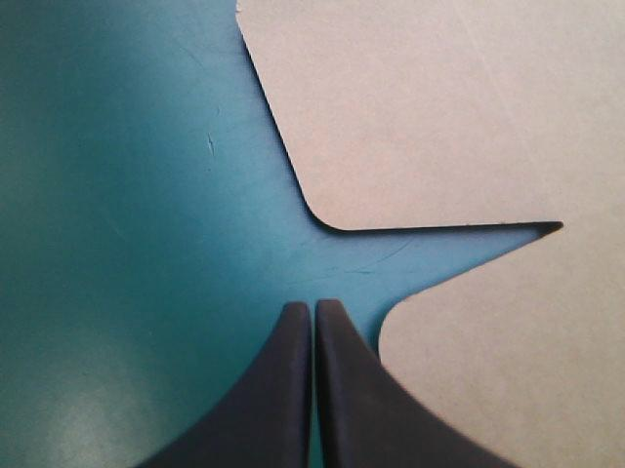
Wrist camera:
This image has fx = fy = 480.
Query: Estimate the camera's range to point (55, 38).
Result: About 23.2 cm.
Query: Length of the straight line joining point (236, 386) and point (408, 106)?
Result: Looks like 17.5 cm.
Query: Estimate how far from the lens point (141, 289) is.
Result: I'd estimate 20.8 cm.
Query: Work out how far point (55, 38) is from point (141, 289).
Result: approx 12.8 cm
